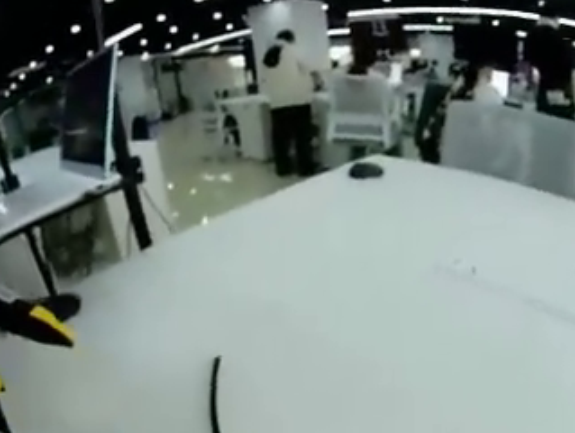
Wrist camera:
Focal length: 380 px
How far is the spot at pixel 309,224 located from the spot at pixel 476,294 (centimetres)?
about 35 centimetres
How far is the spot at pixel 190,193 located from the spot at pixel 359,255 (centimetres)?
about 320 centimetres
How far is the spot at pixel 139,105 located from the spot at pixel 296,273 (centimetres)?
about 521 centimetres
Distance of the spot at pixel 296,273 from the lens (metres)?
about 0.56 metres
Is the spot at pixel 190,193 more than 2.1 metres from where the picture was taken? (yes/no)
yes
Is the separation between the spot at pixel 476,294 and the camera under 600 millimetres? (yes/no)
yes
